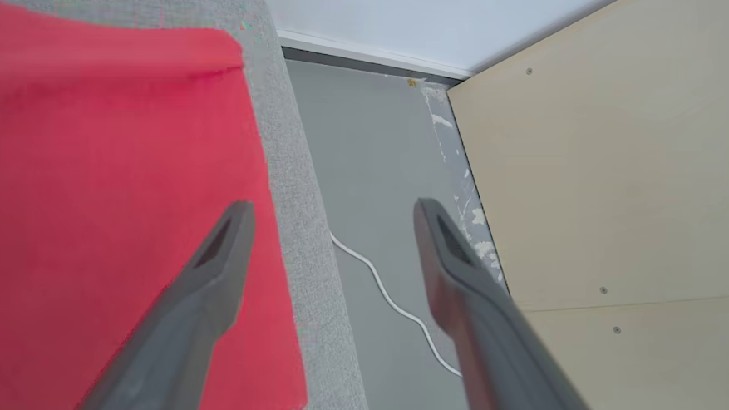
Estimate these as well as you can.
(1) Please tell me the depth of the point at (330,293) as seen from the camera. In inches, please. Leave out the unit.
Solution: 9.8
(2) Compute the depth of the point at (171,16) in camera coordinates. In inches, please. Leave out the unit.
Solution: 8.6
(3) How far does the camera sit from the point at (314,328) (inches)? Leave out the unit.
Solution: 9.1
(4) So how far away from us is the point at (268,91) in this picture (inches)? Leave out the unit.
Solution: 9.9
(5) Find out if the point at (288,205) is farther than 4.5 inches from the camera
Solution: Yep
(6) The point at (306,337): less than 5 inches from camera?
Solution: Nope
